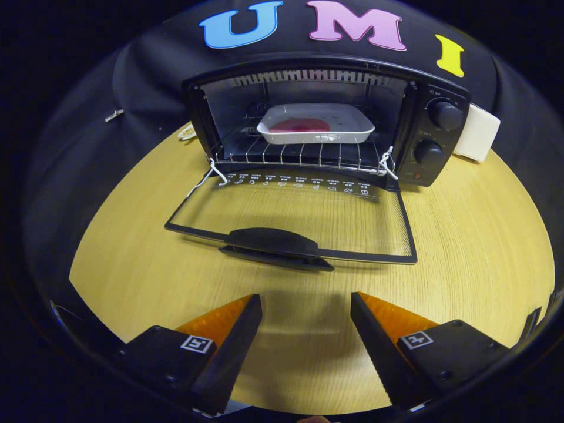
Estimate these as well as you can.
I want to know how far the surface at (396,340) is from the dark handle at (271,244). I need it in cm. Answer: That's roughly 13.1cm.
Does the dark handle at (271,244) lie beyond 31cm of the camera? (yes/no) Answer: No
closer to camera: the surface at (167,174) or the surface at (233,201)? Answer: The surface at (233,201) is closer.
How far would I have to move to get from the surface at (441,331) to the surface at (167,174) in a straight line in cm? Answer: They're about 45.6cm apart.
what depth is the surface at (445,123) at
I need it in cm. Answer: Looks like 12.1cm.
